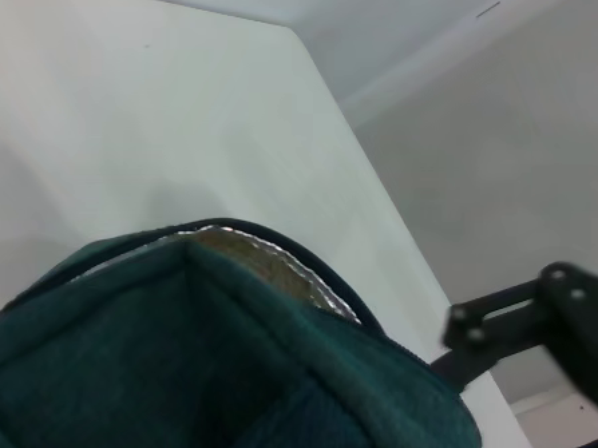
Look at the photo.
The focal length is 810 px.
the point at <96, 181> distance from viewpoint: 18.2 in
camera depth of the point at <510, 167>: 53.3 in
est. distance the point at <274, 149> to the point at <96, 181>: 10.0 in
depth to the point at <408, 324>: 29.7 in
depth to the point at <274, 149>: 27.3 in
the point at <138, 221> range from camera: 18.8 in
